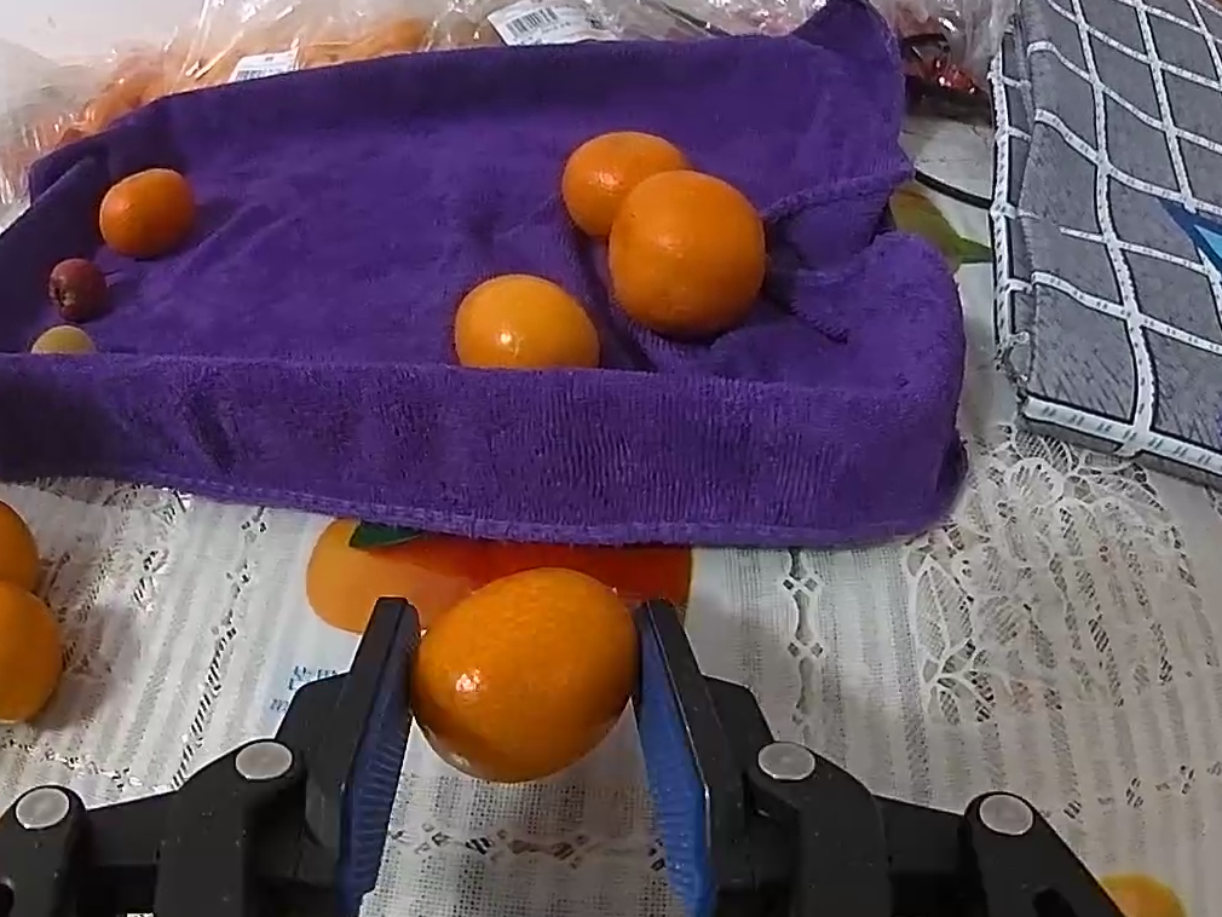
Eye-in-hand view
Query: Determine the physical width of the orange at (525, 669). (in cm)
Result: 3.4 cm
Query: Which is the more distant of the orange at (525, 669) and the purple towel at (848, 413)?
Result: the purple towel
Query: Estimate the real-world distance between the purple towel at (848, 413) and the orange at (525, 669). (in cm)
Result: 7.4 cm
